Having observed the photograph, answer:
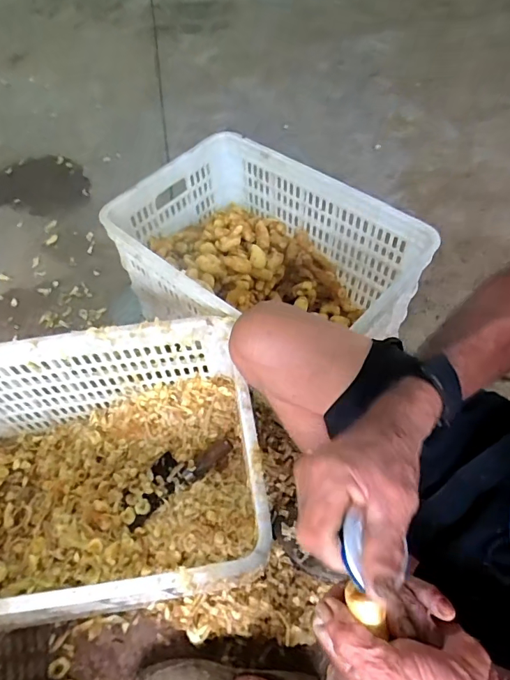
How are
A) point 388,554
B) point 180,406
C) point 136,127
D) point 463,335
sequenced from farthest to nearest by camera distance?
point 136,127 → point 180,406 → point 463,335 → point 388,554

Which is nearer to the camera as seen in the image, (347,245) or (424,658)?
(424,658)

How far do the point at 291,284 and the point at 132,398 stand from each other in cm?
43.2

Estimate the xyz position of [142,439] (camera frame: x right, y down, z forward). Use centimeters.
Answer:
(-19.9, 17.6, 78.2)

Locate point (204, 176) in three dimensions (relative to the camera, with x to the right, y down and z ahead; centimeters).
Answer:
(-10.9, -35.4, 97.5)

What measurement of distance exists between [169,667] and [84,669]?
0.15m

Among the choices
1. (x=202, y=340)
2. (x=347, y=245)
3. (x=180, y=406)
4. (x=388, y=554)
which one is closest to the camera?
(x=388, y=554)

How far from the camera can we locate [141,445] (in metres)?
0.78

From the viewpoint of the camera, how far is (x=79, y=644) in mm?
680

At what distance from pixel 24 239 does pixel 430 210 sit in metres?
1.11

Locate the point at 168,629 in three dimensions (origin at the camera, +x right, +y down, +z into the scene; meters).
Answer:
(-0.136, 0.456, 0.685)

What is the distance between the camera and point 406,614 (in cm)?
31.9

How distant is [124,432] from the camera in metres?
0.79

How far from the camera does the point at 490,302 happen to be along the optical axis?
1.272 feet

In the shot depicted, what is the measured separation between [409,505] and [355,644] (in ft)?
0.34

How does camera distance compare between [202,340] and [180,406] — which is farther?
[180,406]

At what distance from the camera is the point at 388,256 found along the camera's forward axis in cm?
85.8

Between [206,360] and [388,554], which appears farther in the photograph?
[206,360]

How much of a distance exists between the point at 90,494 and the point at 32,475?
5.94 inches

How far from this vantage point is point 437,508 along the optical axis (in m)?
0.42

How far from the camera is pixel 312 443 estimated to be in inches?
22.39

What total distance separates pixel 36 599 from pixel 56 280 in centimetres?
85.2

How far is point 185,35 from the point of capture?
1961 millimetres
